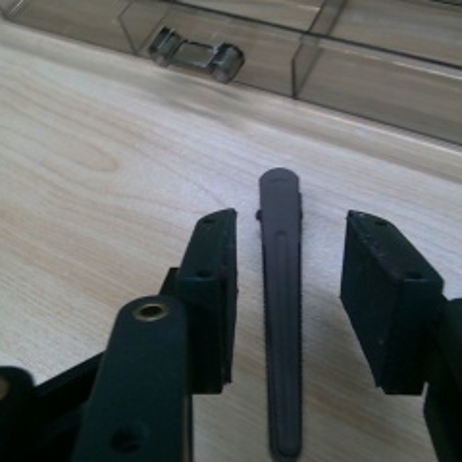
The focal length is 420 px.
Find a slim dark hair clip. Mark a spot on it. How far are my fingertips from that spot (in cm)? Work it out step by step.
Where the fingertips would meet: pixel (290, 255), depth ≈ 11.2 cm
Slim dark hair clip: pixel (280, 308), depth ≈ 11.7 cm
Ahead = object depth - fingertip depth = 11.7 - 11.2 = 0.5 cm
Right of the fingertips ≈ -0.2 cm
Down from the fingertips ≈ 1.5 cm
Distance = √(ahead² + right² + down²) = √(0.5² + (-0.2)² + 1.5²) = 1.6 cm
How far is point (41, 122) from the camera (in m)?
0.164
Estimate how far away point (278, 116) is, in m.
0.154
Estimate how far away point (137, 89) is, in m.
0.167
